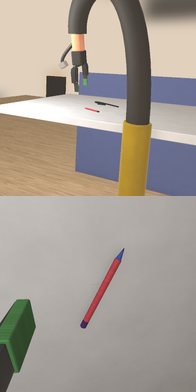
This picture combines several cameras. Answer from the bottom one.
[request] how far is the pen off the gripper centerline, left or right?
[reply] Close to 2 mm left.
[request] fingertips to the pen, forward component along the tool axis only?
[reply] Still 95 mm.
